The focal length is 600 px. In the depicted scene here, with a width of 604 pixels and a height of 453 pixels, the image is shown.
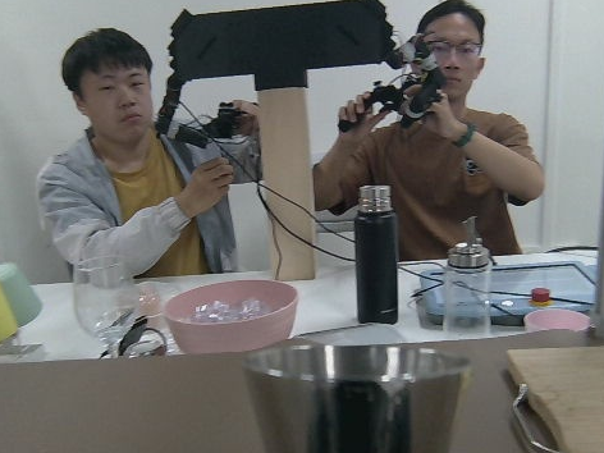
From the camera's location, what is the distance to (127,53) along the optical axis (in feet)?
4.527

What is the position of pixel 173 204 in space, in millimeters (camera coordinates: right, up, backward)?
(-280, 48, -1304)

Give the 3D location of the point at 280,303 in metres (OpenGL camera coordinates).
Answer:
(-0.032, -0.117, -0.892)

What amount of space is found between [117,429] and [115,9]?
7.312 ft

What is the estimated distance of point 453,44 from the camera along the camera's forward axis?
59.69 inches

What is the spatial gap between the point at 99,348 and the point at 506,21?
202.8cm

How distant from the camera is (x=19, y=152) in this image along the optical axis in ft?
8.283

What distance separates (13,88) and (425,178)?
1786 millimetres

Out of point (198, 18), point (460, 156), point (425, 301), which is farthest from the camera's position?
point (460, 156)

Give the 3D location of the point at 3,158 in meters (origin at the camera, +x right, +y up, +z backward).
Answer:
(-1.259, 0.287, -2.532)

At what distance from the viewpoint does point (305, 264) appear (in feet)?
4.063

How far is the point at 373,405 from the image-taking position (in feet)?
0.323

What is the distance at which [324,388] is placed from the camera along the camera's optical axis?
100 mm

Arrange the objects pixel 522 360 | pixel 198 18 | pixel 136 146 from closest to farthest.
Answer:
pixel 522 360
pixel 198 18
pixel 136 146

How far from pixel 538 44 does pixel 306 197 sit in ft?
5.171

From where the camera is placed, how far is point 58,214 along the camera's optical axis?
1.396m

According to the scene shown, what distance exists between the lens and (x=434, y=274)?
1137mm

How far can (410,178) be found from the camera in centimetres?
166.8

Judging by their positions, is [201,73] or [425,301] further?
[201,73]

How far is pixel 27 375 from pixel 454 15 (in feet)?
4.296

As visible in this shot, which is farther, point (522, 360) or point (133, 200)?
point (133, 200)

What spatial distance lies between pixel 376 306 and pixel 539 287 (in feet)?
0.901

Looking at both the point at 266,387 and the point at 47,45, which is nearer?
the point at 266,387
